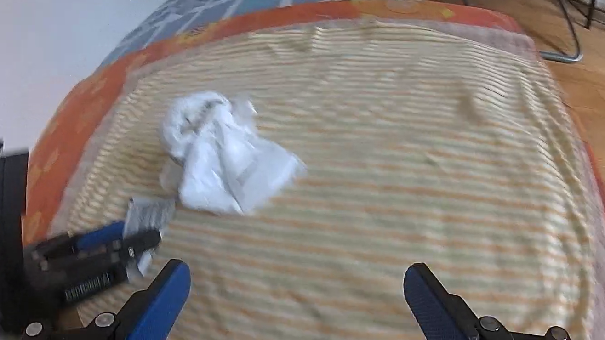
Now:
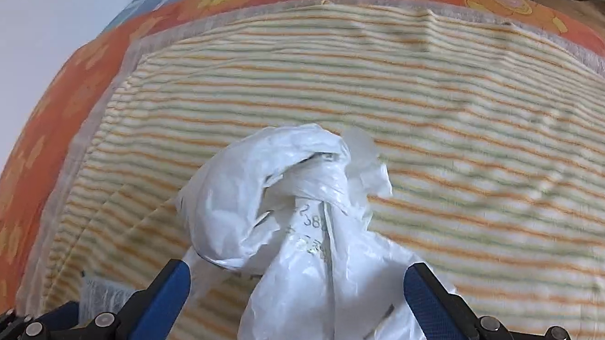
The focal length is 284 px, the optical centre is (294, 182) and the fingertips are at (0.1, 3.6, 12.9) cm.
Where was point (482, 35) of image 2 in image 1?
[354, 34]
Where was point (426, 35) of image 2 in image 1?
[311, 43]
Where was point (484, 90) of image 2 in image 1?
[341, 67]
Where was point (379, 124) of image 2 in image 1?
[271, 96]
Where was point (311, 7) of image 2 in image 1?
[247, 38]
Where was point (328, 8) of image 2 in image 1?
[256, 38]
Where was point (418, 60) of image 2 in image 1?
[302, 59]
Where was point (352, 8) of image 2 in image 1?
[270, 35]
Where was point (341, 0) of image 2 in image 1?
[268, 30]
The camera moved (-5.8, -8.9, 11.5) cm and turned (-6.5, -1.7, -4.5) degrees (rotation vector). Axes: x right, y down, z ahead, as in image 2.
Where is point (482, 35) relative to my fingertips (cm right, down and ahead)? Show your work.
Match in image 1: (354, 34)
Lens distortion: too large to triangulate
Depth by eye: about 17.2 cm
Right of the camera: about 15.4 cm
Down from the camera: about -12.2 cm
From the fingertips = (right, down, depth) - fingertips = (15.4, -12.2, 17.2) - (0.1, 3.6, 12.9) = (15.3, -15.8, 4.3) cm
Is that point where the fingertips would close? no
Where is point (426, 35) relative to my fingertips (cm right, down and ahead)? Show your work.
Match in image 1: (311, 43)
Lens distortion: too large to triangulate
Depth by eye: about 18.3 cm
Right of the camera: about 10.3 cm
Down from the camera: about -11.5 cm
From the fingertips = (right, down, depth) - fingertips = (10.3, -11.5, 18.3) - (0.1, 3.6, 12.9) = (10.2, -15.1, 5.4) cm
Is that point where the fingertips would close? no
